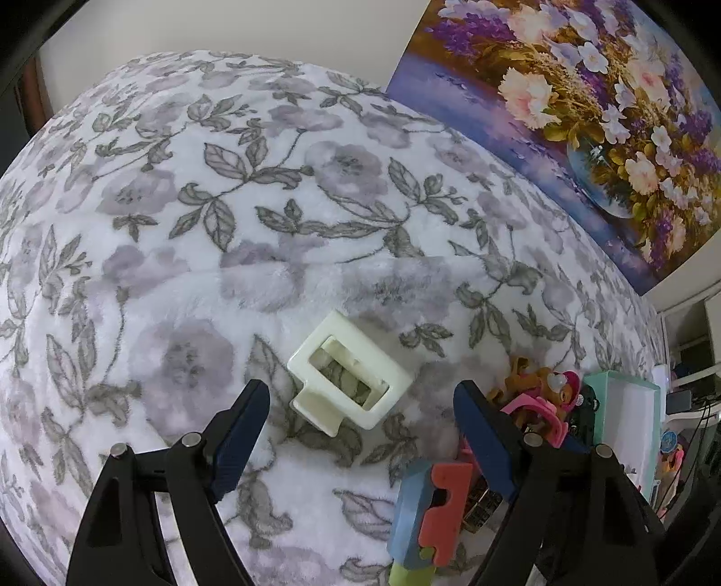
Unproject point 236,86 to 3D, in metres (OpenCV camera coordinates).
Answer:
(-0.134, -0.244, 0.206)

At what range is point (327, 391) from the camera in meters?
0.12

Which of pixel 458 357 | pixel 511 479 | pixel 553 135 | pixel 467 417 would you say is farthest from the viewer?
pixel 553 135

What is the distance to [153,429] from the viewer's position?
0.11 meters

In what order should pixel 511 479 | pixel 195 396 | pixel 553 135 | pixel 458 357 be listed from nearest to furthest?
pixel 511 479
pixel 195 396
pixel 458 357
pixel 553 135

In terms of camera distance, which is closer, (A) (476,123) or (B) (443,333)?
(B) (443,333)

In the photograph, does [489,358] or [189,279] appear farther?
[489,358]

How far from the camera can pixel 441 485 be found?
0.12 meters

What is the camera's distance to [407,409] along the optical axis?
0.15 m

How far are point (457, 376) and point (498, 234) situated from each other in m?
0.14

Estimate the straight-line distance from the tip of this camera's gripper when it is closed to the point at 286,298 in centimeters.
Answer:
5.8

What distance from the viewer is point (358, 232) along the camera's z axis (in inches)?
7.09

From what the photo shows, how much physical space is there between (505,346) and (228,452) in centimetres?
18.9

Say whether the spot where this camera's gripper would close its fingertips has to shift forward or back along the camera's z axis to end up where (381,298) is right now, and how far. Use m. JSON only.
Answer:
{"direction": "forward", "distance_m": 0.036}

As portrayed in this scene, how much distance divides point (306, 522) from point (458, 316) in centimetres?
16.0

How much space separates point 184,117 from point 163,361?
227 mm

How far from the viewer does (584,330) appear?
224 mm

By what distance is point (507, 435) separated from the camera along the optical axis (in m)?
0.07

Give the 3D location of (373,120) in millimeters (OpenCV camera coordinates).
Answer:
(15, -192, 233)

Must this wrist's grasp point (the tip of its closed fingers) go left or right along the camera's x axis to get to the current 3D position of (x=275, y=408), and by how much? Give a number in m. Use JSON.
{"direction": "left", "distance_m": 0.043}

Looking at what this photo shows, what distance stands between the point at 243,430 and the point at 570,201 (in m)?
0.44

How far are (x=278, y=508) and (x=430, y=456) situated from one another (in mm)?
92

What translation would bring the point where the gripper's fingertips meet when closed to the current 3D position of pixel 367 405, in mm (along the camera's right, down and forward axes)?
(4, 13, 1)

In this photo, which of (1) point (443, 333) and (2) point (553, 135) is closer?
(1) point (443, 333)

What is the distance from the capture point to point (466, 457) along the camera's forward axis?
14.9 cm

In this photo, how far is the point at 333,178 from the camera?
191mm

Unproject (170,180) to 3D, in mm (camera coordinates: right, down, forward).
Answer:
(-140, -96, 153)
